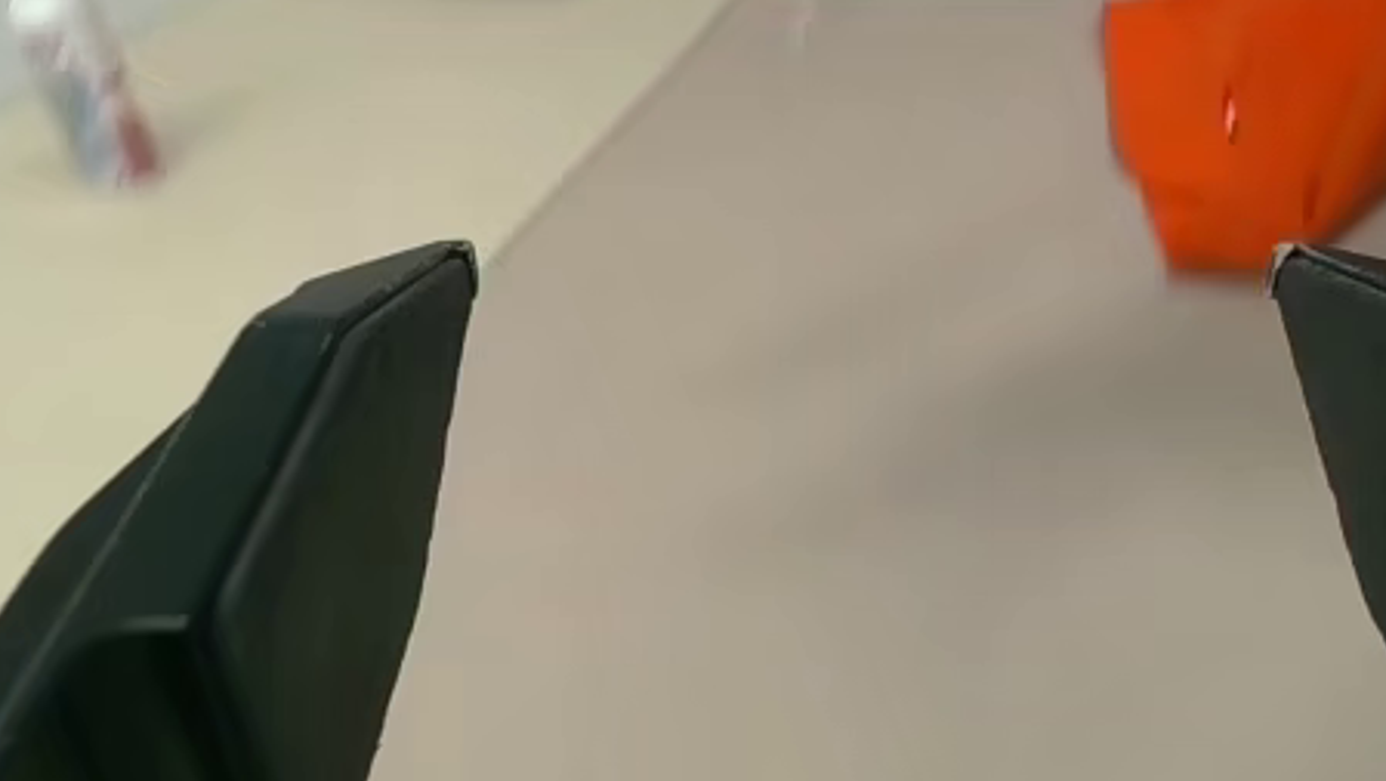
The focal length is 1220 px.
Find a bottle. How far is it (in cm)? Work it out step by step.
Position in the image: (69, 47)
Opposite edges: (31, 76), (111, 36)
Size in pixels = sqrt((111 - 31)^2 + (76 - 36)^2) = 89 px
Actual size: about 4.3 cm
Distance from the camera = focal length * actual size / size in pixels = 1220 * 4.3 / 89 = 58.9 cm
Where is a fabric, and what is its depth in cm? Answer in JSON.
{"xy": [1248, 94], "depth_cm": 53.4}
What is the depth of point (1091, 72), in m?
0.605
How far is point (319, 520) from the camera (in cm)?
6.9
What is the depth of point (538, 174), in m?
0.585
